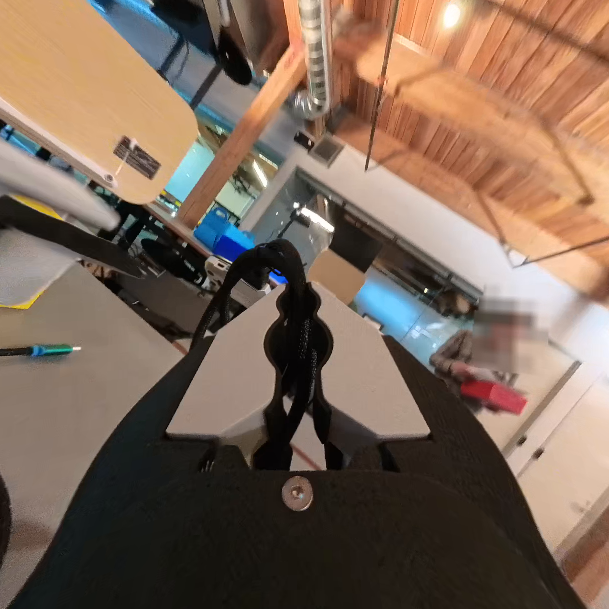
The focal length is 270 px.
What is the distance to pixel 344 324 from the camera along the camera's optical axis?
101 millimetres

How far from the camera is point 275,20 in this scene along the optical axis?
2.648m

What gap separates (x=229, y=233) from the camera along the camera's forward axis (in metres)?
2.180

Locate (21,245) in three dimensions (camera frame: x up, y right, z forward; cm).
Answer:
(3.5, -16.7, 15.6)

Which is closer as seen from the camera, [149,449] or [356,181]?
[149,449]

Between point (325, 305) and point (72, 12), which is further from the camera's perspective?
point (72, 12)

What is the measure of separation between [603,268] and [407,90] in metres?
3.280

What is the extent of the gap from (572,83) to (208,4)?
293.5 centimetres

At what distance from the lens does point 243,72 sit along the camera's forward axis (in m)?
1.902

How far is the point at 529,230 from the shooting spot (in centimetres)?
354.6

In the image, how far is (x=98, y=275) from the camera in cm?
57.3

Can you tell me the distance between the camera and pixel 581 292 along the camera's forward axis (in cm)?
344.5

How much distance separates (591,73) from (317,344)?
3278mm

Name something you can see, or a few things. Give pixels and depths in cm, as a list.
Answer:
- grey table (67,420): 22.7 cm

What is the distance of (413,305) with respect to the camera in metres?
3.810

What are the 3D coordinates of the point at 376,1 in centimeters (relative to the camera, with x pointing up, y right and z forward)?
(276.4, 65.8, 249.0)

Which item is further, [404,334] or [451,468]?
[404,334]

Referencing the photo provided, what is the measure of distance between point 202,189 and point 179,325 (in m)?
2.680
